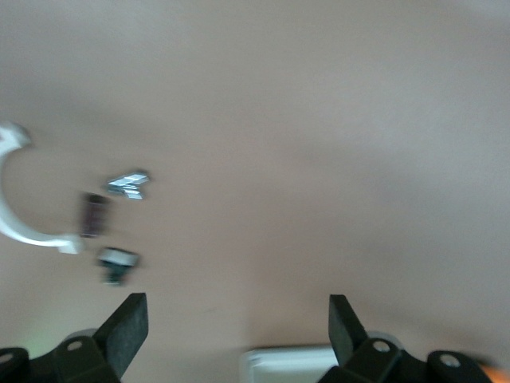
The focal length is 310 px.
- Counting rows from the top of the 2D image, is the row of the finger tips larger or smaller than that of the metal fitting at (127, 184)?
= larger
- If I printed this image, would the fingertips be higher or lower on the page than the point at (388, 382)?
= higher
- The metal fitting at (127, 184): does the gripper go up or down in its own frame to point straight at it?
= up
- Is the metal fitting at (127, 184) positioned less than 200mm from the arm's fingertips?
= no
